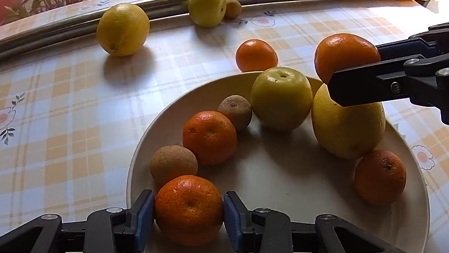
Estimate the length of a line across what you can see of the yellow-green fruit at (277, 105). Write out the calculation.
True size ≈ 4.6 cm
Edges: (269, 128), (293, 68)
Size in pixels = √((293 - 269)² + (128 - 68)²) = 65 px
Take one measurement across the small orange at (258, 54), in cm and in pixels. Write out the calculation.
True size ≈ 3.8 cm
Edges: (235, 57), (276, 53)
Size in pixels = √((276 - 235)² + (57 - 53)²) = 41 px
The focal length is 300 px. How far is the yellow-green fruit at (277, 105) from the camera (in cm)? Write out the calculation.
Depth = focal length · true size / size in pixels = 300 · 4.6 / 65 = 21.2 cm
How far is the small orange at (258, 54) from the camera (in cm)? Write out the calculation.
Depth = focal length · true size / size in pixels = 300 · 3.8 / 41 = 27.8 cm
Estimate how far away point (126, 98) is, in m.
0.264
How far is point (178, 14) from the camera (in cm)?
36.1
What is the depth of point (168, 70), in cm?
28.8
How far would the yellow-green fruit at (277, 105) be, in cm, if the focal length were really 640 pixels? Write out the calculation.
Depth = focal length · true size / size in pixels = 640 · 4.6 / 65 = 45.3 cm
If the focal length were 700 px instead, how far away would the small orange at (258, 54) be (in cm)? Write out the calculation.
Depth = focal length · true size / size in pixels = 700 · 3.8 / 41 = 64.9 cm
